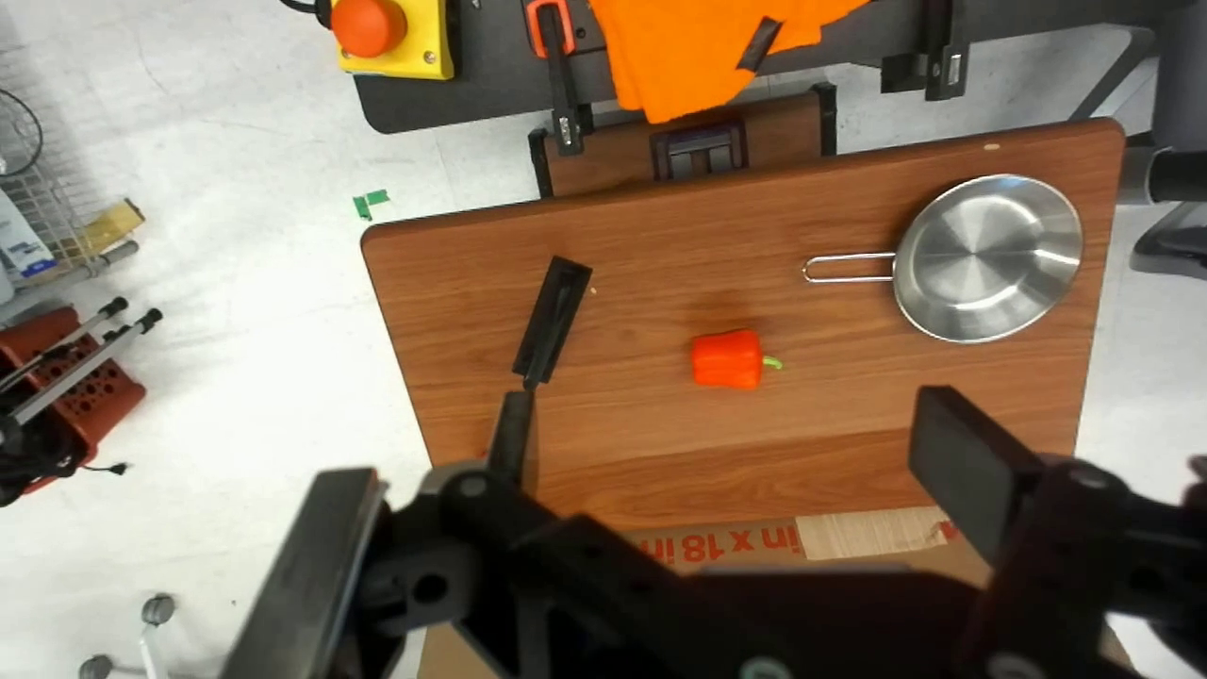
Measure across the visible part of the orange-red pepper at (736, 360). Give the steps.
Physical size ≈ 4.7 cm
Edges: (736, 330), (736, 388)
Size in pixels = 388 - 330 = 58 px
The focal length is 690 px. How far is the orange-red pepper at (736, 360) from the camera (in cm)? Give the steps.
Distance = focal length * physical size / size in pixels = 690 * 4.7 / 58 = 55.9 cm
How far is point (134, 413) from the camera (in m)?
1.599
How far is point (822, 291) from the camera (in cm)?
57.1
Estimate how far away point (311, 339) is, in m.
1.477
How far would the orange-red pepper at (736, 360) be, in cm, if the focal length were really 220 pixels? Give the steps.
Distance = focal length * physical size / size in pixels = 220 * 4.7 / 58 = 17.8 cm
